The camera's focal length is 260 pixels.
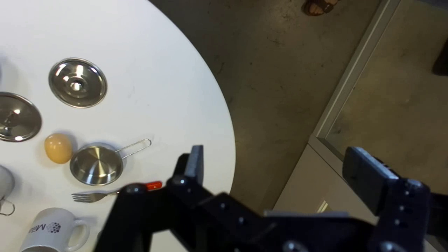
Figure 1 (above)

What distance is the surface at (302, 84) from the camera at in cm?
126.9 centimeters

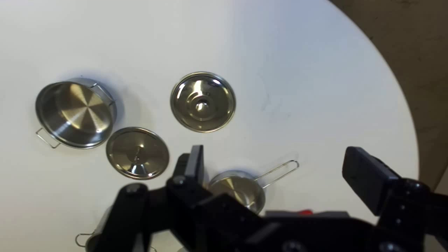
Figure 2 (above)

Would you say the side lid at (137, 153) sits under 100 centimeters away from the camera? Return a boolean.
true

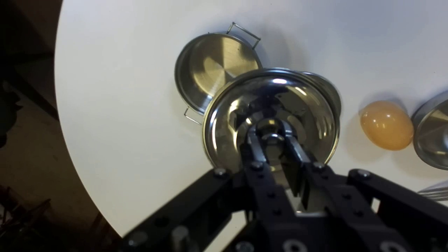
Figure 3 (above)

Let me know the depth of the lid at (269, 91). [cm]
18.3 centimeters

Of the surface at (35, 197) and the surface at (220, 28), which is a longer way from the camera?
the surface at (35, 197)

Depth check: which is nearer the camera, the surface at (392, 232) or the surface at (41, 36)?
the surface at (392, 232)

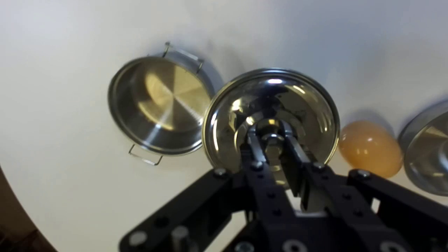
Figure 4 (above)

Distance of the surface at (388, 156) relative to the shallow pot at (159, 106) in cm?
21.6 centimeters

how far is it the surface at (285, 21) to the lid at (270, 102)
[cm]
7.6 centimeters

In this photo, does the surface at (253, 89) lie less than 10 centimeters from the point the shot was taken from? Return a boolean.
false

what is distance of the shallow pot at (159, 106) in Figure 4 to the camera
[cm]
27.2 centimeters

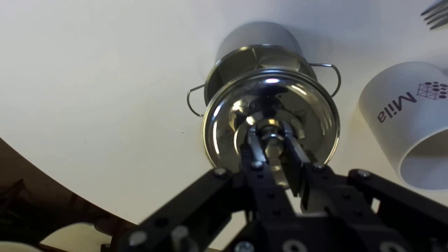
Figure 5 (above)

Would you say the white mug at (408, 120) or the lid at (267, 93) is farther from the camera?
the white mug

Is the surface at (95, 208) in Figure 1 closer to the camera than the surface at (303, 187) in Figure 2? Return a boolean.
false

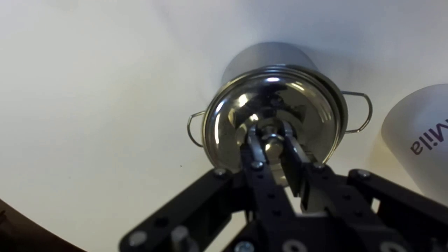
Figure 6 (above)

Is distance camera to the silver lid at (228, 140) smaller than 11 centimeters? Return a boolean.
false

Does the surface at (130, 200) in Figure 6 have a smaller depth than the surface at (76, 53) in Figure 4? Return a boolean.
false

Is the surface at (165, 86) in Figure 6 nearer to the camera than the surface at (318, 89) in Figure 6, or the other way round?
the surface at (318, 89) in Figure 6

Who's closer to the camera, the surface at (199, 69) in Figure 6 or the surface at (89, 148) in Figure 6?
the surface at (199, 69) in Figure 6

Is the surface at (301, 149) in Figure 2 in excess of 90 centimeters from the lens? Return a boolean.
false

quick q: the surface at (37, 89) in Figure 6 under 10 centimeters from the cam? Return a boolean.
false

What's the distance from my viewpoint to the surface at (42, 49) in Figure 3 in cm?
133.7 centimeters

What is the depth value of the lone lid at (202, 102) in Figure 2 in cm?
35.8 centimeters

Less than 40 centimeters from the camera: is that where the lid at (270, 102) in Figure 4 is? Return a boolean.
true

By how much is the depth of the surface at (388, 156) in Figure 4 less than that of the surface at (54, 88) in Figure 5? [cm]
11.2 centimeters

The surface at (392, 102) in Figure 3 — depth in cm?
28.4 centimeters

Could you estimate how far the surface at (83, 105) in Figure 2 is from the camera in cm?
37.2 centimeters

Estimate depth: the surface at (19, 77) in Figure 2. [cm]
36.0 centimeters

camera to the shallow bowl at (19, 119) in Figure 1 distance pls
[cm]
45.5 centimeters

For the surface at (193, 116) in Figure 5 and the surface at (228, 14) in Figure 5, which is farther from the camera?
the surface at (193, 116) in Figure 5

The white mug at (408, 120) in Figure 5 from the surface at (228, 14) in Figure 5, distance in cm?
18.3 centimeters

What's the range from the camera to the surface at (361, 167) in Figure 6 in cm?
29.1 centimeters

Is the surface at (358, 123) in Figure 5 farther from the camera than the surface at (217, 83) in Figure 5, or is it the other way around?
the surface at (358, 123) in Figure 5

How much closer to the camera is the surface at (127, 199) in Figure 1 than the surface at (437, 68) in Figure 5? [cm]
15.1 centimeters

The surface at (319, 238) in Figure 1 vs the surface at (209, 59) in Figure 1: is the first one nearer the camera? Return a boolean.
true

